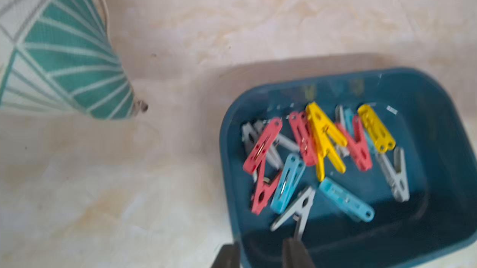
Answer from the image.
Lining my fingers up with the grey clothespin at [298, 211] takes a sideways move of 3.8 centimetres right.
